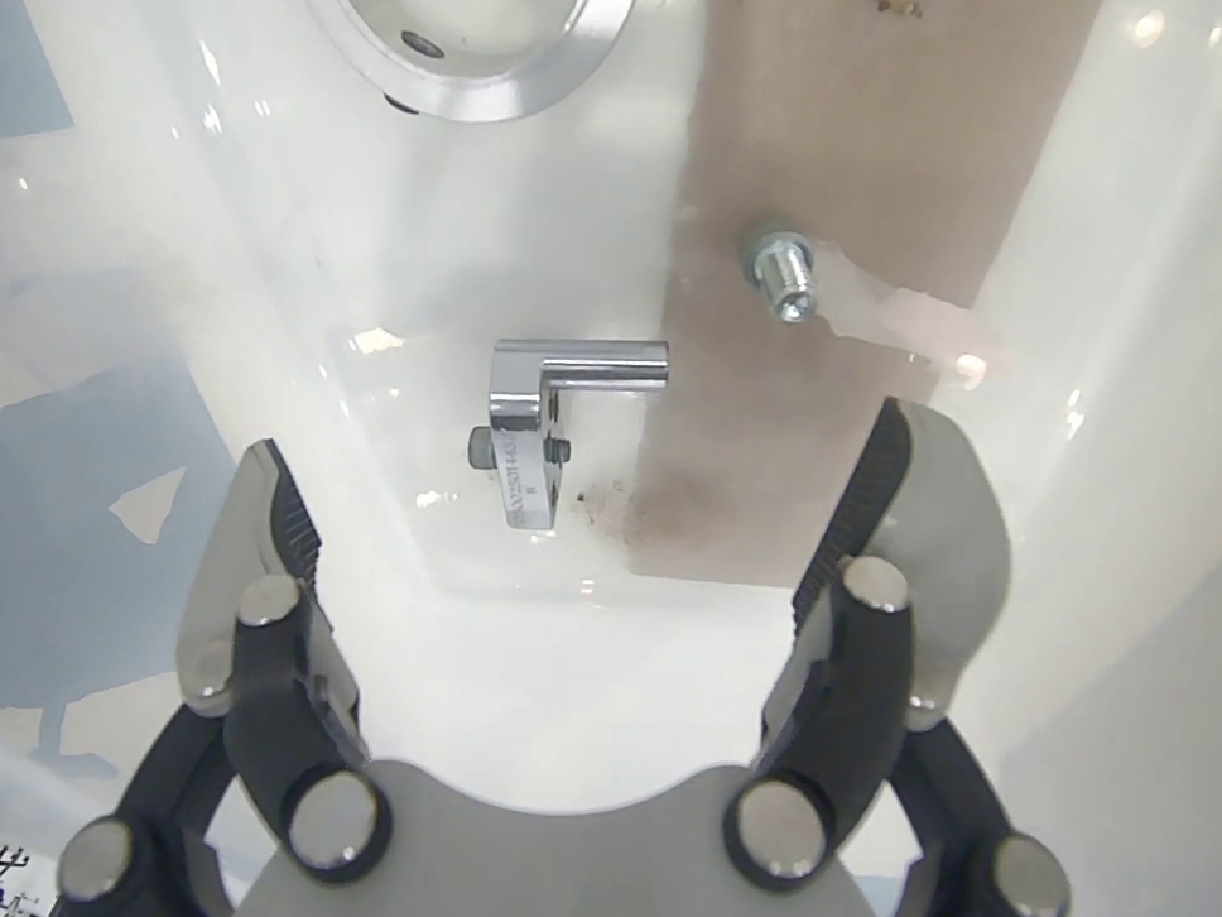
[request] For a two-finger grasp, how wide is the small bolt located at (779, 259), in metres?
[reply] 0.012 metres
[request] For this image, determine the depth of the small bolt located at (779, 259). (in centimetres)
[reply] 10.6 centimetres
